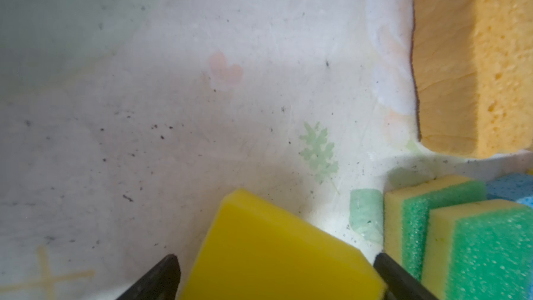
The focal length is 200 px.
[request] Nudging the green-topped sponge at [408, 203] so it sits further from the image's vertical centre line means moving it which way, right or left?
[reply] Right
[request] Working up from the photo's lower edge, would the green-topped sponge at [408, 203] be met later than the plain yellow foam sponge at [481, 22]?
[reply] No
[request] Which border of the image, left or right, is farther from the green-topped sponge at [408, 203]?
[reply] Left
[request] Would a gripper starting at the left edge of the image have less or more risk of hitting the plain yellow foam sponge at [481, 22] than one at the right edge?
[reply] Less
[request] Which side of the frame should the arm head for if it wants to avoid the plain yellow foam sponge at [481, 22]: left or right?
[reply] Left
